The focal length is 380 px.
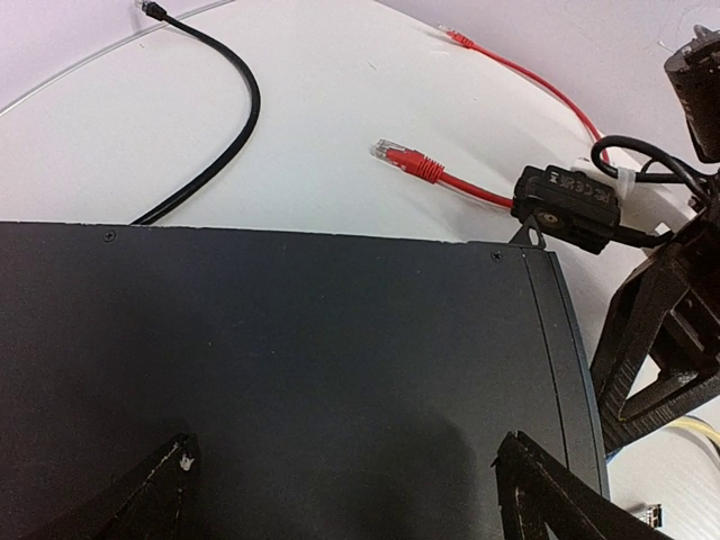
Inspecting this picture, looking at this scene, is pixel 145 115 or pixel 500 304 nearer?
pixel 500 304

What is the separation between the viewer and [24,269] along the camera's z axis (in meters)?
0.121

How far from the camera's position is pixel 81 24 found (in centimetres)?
26.1

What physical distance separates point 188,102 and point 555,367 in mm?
267

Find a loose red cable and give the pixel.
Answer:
[411, 165]

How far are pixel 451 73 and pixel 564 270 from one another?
0.671 ft

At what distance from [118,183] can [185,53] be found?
0.153 m

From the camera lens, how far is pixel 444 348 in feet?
0.417

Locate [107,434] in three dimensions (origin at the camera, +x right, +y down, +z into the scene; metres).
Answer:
(-0.076, 0.054, 0.097)

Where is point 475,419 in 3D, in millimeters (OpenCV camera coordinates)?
(42, 51, 115)

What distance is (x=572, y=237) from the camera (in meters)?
0.176

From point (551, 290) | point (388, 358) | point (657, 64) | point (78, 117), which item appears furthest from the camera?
point (657, 64)

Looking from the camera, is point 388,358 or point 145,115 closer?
point 388,358

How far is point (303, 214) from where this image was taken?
20.2cm

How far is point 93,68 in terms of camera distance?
25.4 cm

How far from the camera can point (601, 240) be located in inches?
6.38

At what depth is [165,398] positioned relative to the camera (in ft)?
0.345

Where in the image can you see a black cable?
(240,144)

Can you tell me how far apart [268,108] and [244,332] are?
180 millimetres
